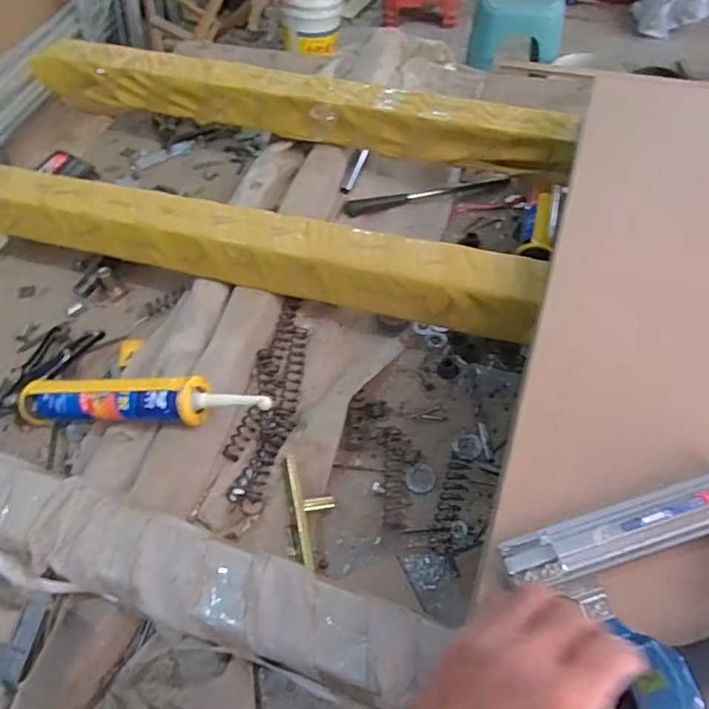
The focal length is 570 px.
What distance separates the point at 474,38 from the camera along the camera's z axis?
2181 mm

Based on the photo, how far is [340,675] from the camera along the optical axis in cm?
45.8

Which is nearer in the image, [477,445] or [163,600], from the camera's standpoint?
[163,600]

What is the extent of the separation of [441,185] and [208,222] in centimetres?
42.4

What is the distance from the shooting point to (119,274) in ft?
2.86

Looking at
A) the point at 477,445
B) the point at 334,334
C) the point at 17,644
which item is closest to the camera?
the point at 17,644

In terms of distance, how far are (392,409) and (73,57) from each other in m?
0.84

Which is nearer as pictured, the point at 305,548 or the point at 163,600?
the point at 163,600

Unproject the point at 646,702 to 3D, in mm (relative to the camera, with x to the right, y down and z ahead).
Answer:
(172, 206, 339)

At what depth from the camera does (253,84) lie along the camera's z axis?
89.6cm

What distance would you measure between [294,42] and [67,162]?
194.4cm

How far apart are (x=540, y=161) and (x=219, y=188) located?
533mm

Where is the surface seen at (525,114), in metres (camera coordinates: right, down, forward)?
(0.249, -0.349, 0.835)

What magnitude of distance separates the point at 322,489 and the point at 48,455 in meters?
0.36

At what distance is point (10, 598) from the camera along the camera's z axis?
597mm

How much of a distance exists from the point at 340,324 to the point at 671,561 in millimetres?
493

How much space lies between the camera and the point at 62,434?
748mm

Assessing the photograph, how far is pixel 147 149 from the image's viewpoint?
3.544 ft

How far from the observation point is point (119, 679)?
1.844 ft

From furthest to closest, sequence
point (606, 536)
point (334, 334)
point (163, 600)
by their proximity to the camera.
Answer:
point (334, 334)
point (163, 600)
point (606, 536)

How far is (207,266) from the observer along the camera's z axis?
754mm

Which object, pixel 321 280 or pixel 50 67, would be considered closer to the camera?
pixel 321 280

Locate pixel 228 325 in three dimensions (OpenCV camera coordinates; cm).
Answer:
(-16.4, -3.7, 74.5)
